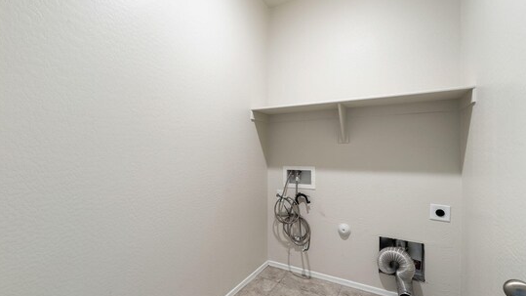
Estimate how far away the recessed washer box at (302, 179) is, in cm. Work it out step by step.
Opposite edges: (283, 177), (315, 177)
True size ≈ 31.2 cm
Apparent size = 315 - 283 = 32 px
Focal length ≈ 240 px
Distance from the camera = focal length * true size / apparent size = 240 * 31.2 / 32 = 234.0 cm
